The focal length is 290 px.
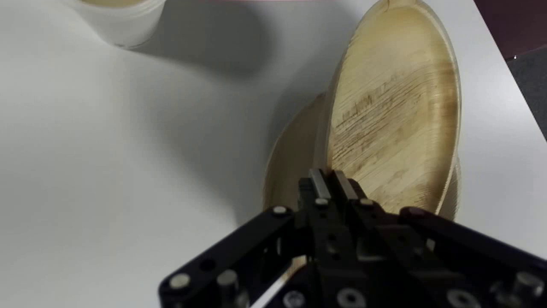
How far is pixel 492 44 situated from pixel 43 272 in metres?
0.59

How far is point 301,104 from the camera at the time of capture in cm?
31.2

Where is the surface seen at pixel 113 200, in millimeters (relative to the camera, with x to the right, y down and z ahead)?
(-133, 40, 250)

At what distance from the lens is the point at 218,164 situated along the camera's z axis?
28.1 cm

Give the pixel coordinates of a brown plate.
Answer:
[397,99]

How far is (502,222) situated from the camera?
0.43 meters

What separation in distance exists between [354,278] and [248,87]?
9.45 inches

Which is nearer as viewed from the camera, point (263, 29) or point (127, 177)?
point (127, 177)

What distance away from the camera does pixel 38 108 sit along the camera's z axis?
0.23 metres

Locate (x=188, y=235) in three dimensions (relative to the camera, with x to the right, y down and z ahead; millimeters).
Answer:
(-75, 76, 272)

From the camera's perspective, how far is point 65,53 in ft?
0.78

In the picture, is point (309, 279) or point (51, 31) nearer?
point (309, 279)

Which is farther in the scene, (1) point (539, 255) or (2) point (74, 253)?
(1) point (539, 255)

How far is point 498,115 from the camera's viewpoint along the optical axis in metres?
0.43

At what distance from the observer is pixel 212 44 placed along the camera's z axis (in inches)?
10.96

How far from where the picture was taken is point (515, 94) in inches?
17.42

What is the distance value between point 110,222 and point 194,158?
0.09 metres

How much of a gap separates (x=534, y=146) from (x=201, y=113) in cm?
51.3
